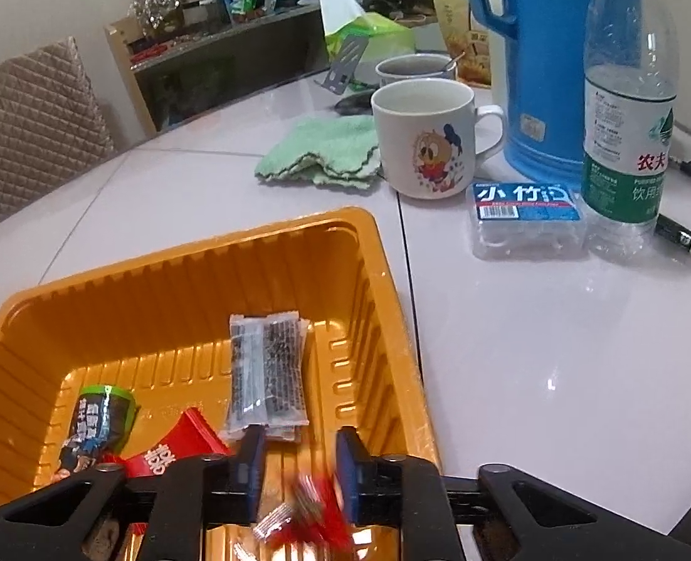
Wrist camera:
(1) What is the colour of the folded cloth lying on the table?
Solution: The folded cloth is light green.
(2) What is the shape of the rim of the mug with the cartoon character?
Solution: The rim of the mug is round.
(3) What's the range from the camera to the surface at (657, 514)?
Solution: 177mm
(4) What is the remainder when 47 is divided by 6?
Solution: Five
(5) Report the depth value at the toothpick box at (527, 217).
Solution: 308mm
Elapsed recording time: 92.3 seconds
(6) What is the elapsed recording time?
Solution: 92.3 seconds
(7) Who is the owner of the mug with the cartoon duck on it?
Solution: The photo cannot show that.
